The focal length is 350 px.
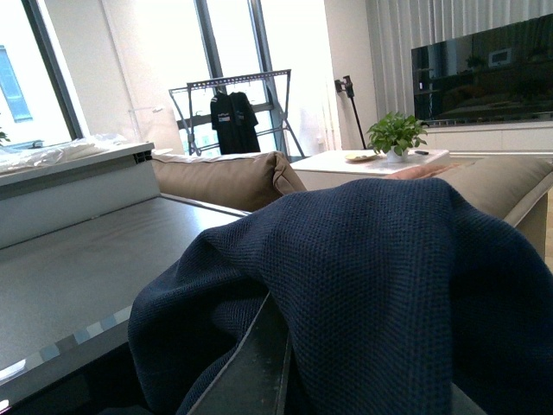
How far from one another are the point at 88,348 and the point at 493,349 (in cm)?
21.7

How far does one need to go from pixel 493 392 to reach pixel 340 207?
0.214 feet

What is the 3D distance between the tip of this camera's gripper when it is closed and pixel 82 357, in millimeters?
175

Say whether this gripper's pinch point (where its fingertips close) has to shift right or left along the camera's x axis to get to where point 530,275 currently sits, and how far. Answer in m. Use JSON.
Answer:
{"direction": "right", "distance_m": 0.050}

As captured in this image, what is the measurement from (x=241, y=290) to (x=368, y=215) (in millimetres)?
39

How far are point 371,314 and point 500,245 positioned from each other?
0.037 metres

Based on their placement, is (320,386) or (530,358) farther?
(530,358)

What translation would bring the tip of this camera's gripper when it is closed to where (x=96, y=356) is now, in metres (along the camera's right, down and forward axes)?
(-0.117, 0.067, 0.100)

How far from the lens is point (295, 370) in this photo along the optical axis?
0.211 feet

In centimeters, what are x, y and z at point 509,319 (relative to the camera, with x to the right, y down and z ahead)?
(5.7, 2.6, 8.4)

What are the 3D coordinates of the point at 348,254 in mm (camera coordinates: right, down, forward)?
(14, 8, 67)

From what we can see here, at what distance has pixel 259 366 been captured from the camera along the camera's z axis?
6.1cm

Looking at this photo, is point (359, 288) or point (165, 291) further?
point (165, 291)

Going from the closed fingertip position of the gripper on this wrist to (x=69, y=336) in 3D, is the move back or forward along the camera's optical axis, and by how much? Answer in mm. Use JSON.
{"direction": "forward", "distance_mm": 126}

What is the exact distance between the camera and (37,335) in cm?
23.6

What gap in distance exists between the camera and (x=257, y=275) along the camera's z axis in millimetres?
78

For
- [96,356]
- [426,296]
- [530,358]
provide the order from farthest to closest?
[96,356]
[530,358]
[426,296]

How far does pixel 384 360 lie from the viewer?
0.062 meters

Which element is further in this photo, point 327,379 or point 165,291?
point 165,291

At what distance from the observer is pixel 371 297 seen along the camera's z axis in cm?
6.4

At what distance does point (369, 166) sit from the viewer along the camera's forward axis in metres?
1.561

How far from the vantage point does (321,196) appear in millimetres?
85

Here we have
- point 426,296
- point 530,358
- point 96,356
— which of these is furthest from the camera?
point 96,356

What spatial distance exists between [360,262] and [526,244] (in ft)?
0.148

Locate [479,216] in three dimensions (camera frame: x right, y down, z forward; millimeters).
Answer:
(47, 1, 79)

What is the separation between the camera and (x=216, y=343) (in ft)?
0.332
